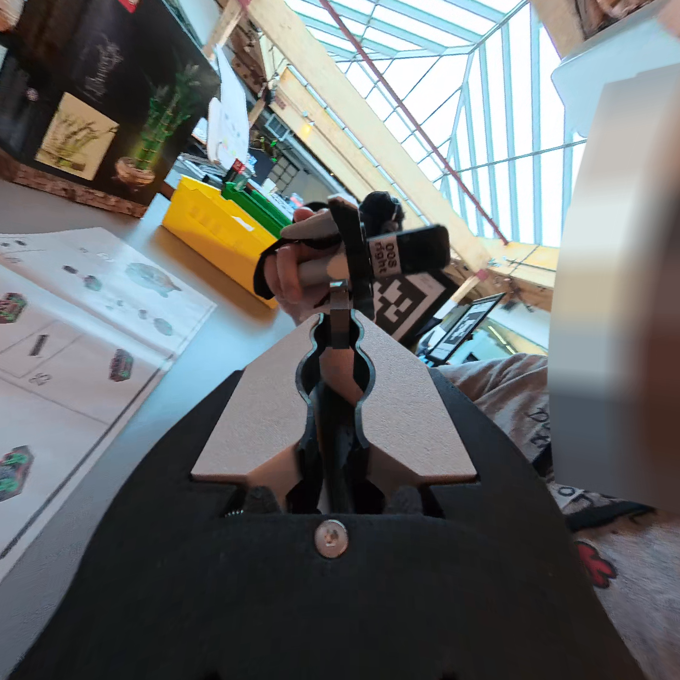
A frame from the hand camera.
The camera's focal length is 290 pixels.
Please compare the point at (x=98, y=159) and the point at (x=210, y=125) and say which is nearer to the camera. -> point at (x=98, y=159)
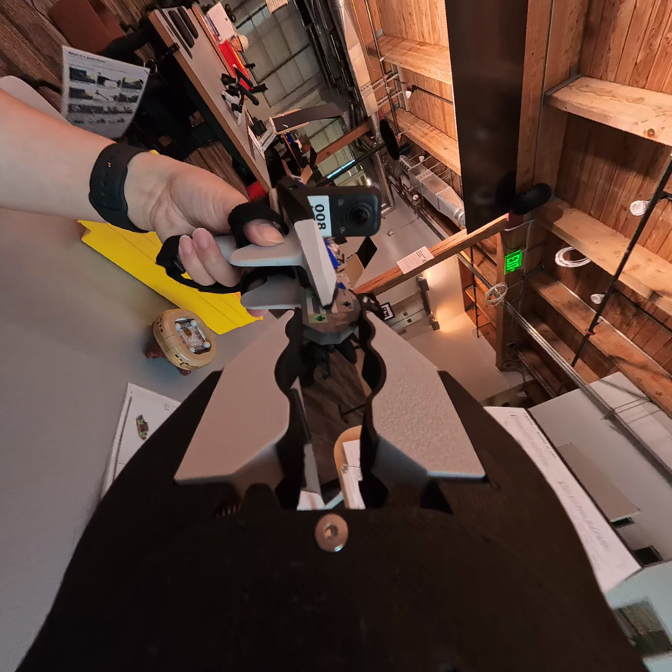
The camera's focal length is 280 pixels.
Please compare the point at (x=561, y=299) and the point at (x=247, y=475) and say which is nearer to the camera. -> point at (x=247, y=475)
